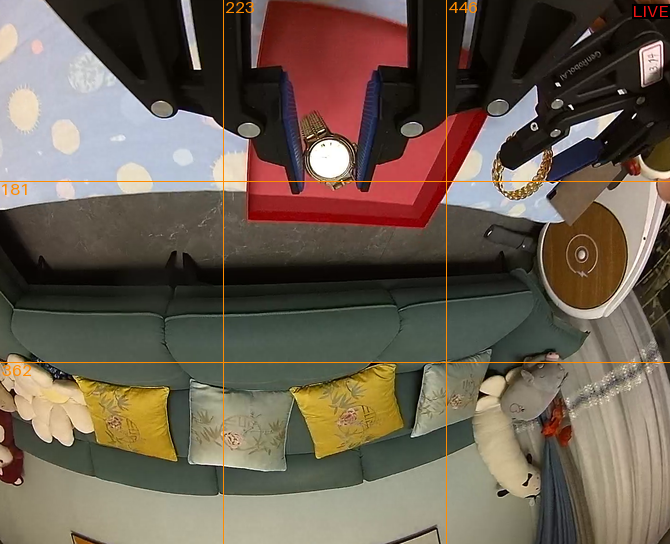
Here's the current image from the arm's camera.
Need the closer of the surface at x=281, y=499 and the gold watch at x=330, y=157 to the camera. the gold watch at x=330, y=157
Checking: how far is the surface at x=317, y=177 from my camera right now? about 0.114 meters
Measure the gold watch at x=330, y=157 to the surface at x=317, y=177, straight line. about 0.010 meters
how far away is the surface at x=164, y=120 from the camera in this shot about 0.235 meters
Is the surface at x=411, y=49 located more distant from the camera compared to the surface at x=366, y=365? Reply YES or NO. NO
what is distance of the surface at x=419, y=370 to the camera about 1.255 meters
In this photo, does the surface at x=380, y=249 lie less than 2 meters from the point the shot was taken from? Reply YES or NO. YES
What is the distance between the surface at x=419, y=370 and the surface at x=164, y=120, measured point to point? about 1.324 meters
